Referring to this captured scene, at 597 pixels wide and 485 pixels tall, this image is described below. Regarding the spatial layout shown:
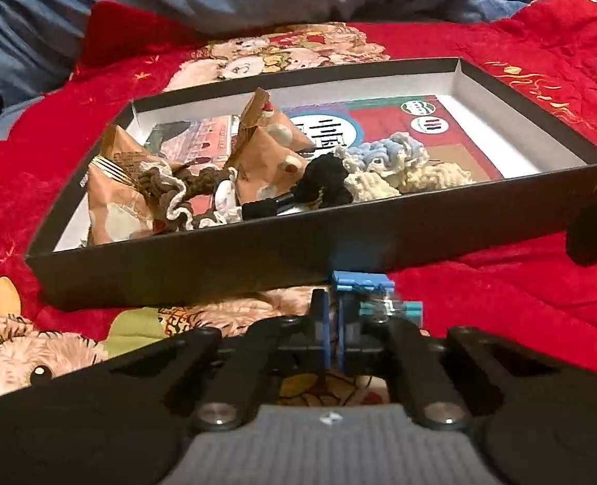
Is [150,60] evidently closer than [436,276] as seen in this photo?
No

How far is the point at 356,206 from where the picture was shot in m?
0.157

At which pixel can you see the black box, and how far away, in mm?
(315, 253), 170 mm

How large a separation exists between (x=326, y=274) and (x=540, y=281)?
0.106 m

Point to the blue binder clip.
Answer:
[356, 288]

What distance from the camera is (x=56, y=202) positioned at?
7.76 inches

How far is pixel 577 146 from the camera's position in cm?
19.1

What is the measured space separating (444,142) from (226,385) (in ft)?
0.798

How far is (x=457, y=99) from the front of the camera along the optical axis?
12.36 inches

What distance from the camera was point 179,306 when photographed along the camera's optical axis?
0.596 feet

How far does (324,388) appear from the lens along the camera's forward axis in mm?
140

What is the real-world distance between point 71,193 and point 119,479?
216mm

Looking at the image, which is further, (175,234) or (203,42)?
(203,42)

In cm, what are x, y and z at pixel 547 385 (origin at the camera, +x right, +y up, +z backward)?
(4.7, -2.9, -6.1)

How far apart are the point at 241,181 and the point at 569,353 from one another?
0.186 metres

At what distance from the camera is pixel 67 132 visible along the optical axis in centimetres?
35.6

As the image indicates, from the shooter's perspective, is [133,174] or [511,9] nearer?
[133,174]

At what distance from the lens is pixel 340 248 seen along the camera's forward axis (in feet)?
0.555

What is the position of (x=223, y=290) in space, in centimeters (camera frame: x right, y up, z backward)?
(-3.5, -2.3, -17.9)
